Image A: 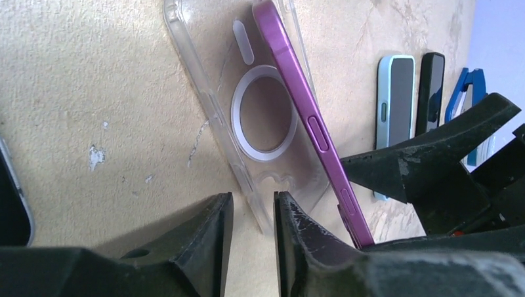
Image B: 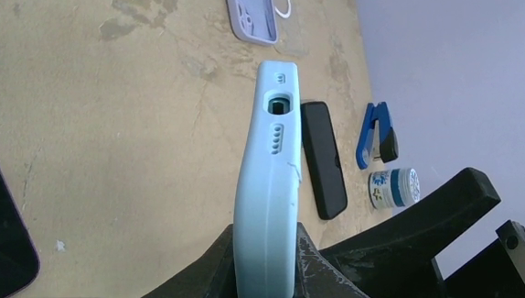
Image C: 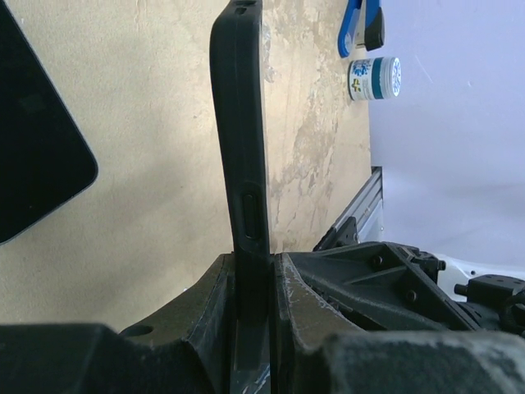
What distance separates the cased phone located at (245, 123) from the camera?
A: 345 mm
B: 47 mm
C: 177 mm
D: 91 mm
D

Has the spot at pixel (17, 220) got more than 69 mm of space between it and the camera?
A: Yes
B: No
A

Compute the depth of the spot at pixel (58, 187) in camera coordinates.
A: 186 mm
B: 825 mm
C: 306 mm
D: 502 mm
A

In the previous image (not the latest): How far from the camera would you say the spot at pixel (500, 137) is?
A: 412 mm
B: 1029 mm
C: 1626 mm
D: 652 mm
D

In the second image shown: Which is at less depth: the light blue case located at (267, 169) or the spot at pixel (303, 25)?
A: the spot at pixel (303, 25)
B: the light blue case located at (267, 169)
B

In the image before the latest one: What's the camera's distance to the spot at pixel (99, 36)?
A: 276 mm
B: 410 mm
A

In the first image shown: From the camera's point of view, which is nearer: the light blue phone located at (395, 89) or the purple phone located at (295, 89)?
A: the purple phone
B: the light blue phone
A

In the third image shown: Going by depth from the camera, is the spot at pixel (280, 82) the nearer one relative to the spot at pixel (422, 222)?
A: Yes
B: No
A

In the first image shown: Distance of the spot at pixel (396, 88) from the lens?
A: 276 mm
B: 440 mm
A

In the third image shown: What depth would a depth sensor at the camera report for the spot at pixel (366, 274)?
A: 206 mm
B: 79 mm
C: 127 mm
A

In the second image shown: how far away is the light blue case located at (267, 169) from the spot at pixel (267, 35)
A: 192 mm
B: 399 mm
B

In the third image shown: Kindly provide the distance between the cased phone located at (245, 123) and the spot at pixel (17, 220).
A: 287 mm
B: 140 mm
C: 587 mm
B

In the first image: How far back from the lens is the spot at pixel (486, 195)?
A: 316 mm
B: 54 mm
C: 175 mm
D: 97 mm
C

